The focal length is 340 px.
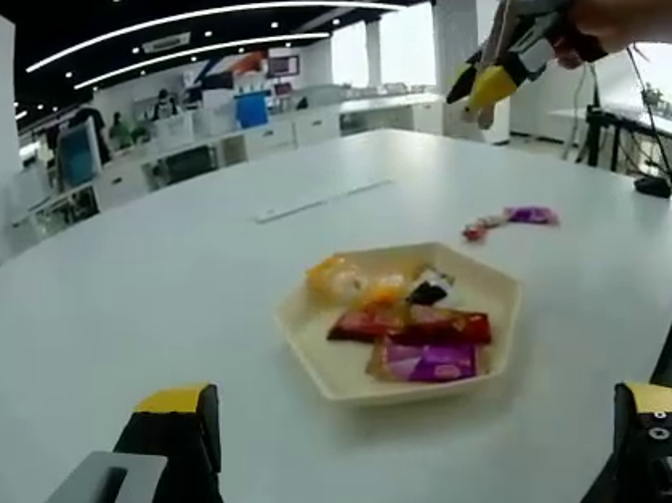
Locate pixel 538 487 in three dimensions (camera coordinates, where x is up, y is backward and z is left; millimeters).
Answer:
(-145, -139, -109)

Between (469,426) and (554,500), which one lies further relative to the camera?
(469,426)

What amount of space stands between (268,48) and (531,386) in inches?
298.55

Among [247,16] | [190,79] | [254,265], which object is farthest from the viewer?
[190,79]

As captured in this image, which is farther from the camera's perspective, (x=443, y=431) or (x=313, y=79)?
(x=313, y=79)

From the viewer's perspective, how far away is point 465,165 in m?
0.74

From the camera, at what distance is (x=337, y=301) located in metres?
0.33

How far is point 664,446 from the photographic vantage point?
4.1 centimetres

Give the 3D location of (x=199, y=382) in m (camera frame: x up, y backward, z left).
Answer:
(-0.114, -0.272, 0.128)

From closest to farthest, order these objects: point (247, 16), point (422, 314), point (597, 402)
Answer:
point (597, 402)
point (422, 314)
point (247, 16)

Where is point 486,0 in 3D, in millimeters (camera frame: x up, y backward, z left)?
(3318, -3204, -1754)

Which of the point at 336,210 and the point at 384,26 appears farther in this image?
the point at 384,26

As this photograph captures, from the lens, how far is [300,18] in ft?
18.41

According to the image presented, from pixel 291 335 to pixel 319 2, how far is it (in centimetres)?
613.4

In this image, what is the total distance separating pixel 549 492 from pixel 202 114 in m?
2.64

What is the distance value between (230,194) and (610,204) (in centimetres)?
81.5

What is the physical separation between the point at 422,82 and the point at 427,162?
16.779 ft

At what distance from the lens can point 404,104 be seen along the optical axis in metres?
2.96

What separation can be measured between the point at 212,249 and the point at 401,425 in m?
0.41

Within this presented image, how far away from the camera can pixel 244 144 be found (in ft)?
7.69

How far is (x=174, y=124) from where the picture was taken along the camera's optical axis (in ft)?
6.76

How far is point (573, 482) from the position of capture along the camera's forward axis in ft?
0.43

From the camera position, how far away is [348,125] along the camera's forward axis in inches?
135.31
